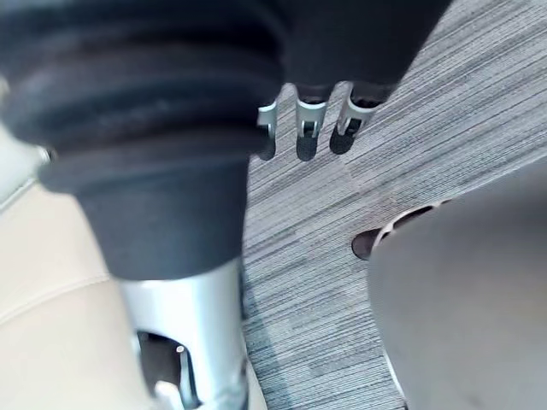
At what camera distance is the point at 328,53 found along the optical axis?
6.6cm

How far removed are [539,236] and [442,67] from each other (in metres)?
0.519

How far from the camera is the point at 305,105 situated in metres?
0.128

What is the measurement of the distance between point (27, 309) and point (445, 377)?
1.299ft

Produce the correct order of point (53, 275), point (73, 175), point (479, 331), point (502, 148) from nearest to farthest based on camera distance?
point (73, 175), point (479, 331), point (53, 275), point (502, 148)

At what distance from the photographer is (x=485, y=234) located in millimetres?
119

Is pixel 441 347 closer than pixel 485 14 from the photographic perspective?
Yes

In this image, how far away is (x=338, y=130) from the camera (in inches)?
6.13

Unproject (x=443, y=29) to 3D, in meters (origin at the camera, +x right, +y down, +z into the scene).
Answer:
(0.341, -0.357, 0.486)

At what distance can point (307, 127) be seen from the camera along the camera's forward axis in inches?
5.97

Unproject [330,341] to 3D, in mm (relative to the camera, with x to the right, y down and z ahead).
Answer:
(125, 244, 495)

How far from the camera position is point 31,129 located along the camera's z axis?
4.4cm

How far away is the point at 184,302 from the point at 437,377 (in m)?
0.136

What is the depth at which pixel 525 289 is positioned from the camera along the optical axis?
99mm

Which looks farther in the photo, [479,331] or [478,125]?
[478,125]

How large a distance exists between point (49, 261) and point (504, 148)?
68.7cm

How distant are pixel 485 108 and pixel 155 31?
590mm

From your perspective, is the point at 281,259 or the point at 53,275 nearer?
the point at 53,275

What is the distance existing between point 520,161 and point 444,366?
0.476m

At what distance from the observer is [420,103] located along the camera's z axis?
18.99 inches

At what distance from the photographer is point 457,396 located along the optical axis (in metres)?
0.112

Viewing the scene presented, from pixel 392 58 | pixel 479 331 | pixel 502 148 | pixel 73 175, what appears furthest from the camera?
pixel 502 148

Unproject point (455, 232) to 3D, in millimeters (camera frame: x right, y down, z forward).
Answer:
(98, 9, 133)
